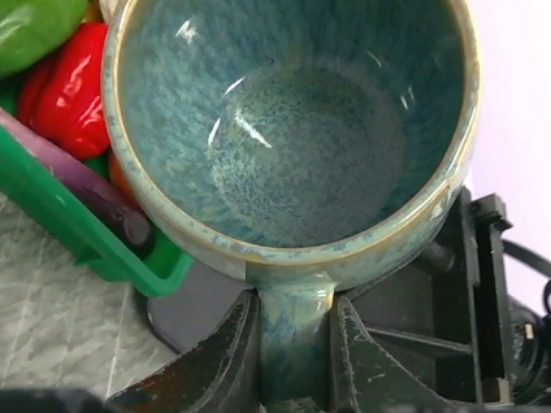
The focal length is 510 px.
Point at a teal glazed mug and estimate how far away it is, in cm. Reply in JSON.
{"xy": [293, 69], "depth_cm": 16.6}
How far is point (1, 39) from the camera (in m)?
0.281
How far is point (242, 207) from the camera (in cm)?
15.7
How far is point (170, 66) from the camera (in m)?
0.145
